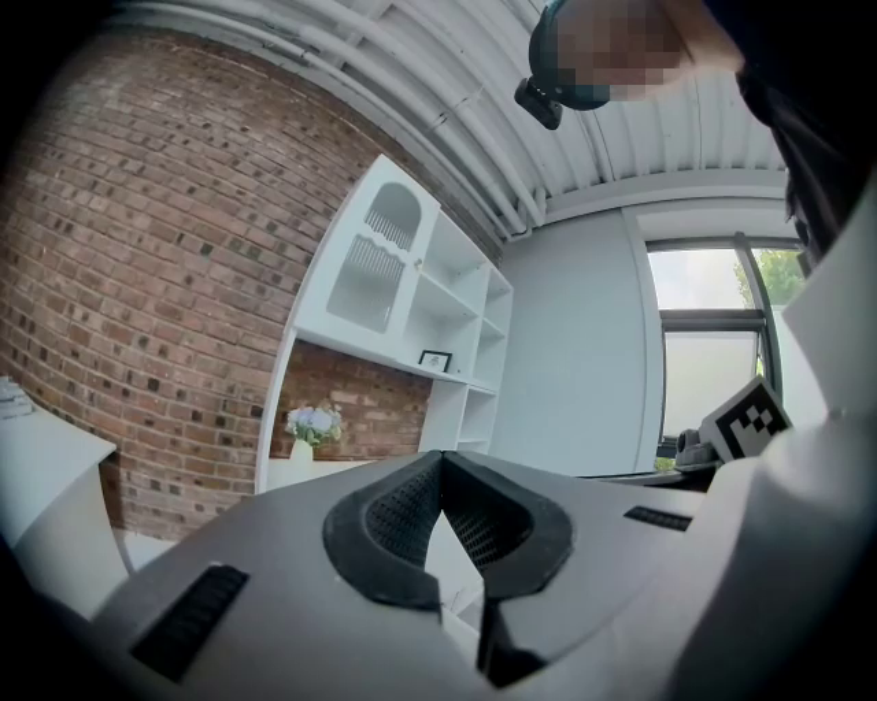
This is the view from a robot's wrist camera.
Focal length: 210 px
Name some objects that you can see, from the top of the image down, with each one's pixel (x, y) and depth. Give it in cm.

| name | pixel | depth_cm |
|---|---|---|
| white cabinet | [392, 279] | 59.3 |
| white flower vase | [302, 453] | 49.8 |

